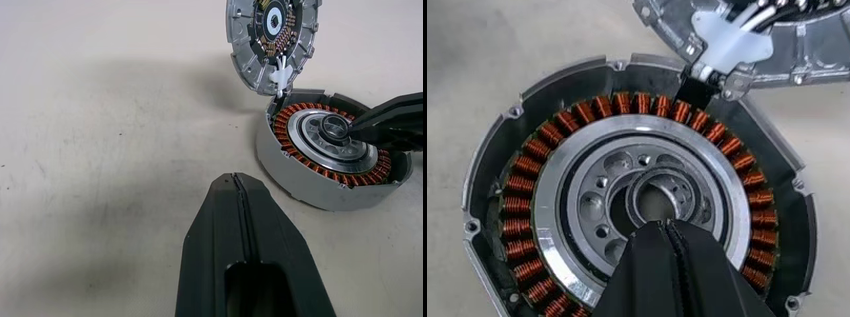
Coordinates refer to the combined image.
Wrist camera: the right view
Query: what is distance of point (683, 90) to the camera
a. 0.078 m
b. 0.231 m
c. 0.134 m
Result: c.
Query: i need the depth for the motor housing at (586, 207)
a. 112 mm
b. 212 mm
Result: a.
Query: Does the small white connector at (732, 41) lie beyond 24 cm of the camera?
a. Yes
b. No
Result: b.
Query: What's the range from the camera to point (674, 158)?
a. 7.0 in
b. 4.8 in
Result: b.
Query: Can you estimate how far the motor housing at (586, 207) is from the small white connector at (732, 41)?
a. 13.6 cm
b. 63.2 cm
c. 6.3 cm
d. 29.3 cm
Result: c.
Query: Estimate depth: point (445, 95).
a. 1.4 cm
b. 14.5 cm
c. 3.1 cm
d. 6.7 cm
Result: b.
